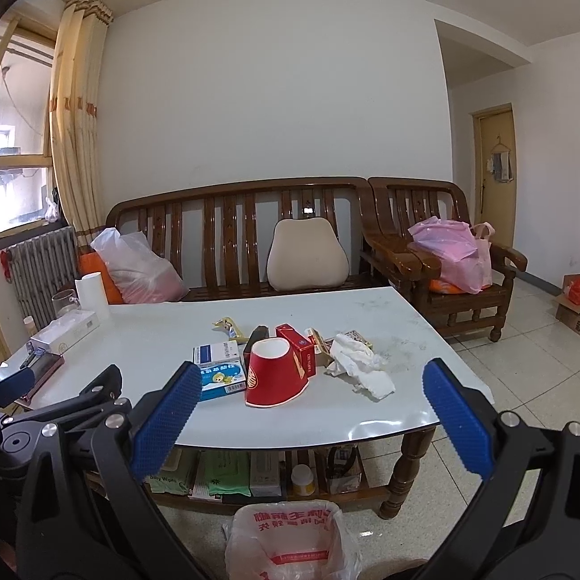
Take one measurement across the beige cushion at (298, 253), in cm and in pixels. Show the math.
Real span ≈ 38.8 cm
Edges: (268, 256), (343, 250)
Span in pixels = √((343 − 268)² + (256 − 250)²) = 75 px
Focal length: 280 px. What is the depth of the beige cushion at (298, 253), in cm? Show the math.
Depth = focal length × real span / span in pixels = 280 × 38.8 / 75 = 144.9 cm
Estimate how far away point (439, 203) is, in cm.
166.8
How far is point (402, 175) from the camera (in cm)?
162.8
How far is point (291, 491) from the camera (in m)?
0.503
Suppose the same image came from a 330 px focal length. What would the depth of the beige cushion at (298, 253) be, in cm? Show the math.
Depth = focal length × real span / span in pixels = 330 × 38.8 / 75 = 170.7 cm
